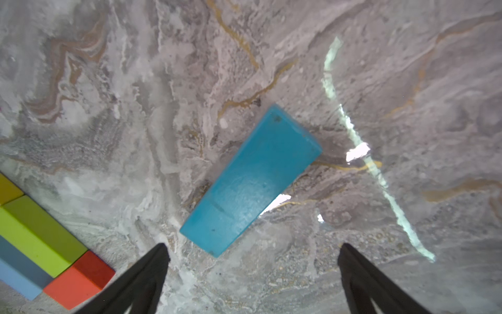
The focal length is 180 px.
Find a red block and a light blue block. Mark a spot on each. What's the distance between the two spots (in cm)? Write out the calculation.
Red block: at (84, 279), depth ≈ 14.0 cm
Light blue block: at (279, 149), depth ≈ 8.0 cm
Gap across the image ≈ 17.4 cm
Depth gap = 14.0 - 8.0 = 6.0 cm
Total distance = √(gap across the image² + depth gap²) = √(17.4² + 6.0²) = 18.4 cm
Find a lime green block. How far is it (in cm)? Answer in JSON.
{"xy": [58, 241], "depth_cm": 13.8}
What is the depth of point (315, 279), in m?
0.12
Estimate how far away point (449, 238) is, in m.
0.10
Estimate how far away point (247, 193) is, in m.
0.09
